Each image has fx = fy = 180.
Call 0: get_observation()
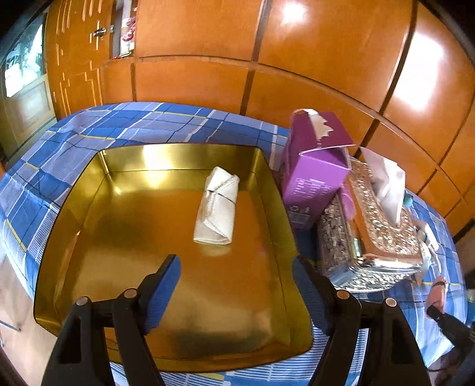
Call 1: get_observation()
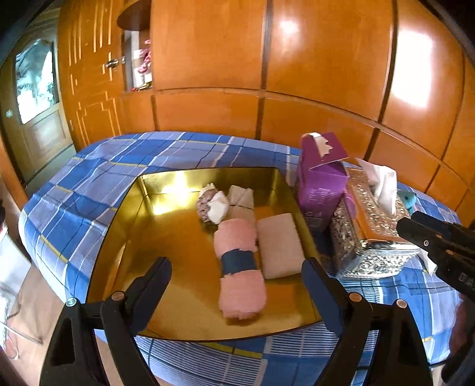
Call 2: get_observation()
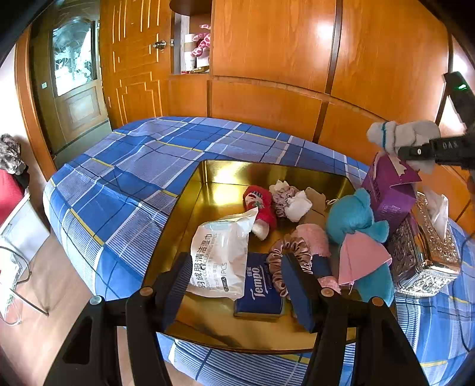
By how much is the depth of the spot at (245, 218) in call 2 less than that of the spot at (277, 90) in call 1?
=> 9.1 inches.
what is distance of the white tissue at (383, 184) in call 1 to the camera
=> 7.8 inches.
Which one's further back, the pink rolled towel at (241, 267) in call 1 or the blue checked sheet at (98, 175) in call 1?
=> The blue checked sheet.
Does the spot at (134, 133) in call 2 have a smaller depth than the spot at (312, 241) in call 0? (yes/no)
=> No.
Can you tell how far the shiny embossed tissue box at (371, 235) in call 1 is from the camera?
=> 6.5 inches.
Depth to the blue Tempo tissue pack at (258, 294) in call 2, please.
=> 6.7 inches.
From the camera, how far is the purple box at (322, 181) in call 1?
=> 8.7 inches.
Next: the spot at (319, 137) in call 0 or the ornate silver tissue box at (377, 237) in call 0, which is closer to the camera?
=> The ornate silver tissue box at (377, 237) in call 0.
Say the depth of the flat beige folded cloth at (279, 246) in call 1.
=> 9.4 inches.
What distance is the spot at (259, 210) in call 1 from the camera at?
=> 12.7 inches.
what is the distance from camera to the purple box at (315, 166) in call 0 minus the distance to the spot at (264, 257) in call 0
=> -1.9 inches.
